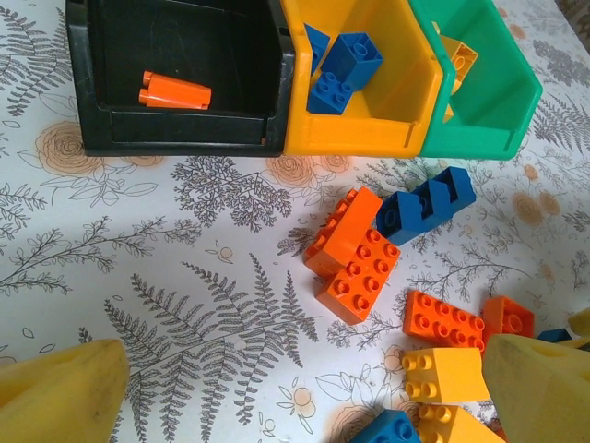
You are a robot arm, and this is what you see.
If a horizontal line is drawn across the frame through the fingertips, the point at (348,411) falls below it.
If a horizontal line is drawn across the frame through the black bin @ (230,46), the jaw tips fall below it.
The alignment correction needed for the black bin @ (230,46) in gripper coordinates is 6.0 cm left and 7.3 cm up.
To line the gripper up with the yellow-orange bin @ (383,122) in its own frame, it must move 2.1 cm up.
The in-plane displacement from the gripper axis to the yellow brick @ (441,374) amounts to 8.6 cm right and 10.8 cm down.
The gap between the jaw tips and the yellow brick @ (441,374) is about 16.3 cm.
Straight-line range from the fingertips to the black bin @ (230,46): 28.5 cm.
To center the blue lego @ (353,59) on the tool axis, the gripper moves 4.3 cm right and 6.4 cm up.
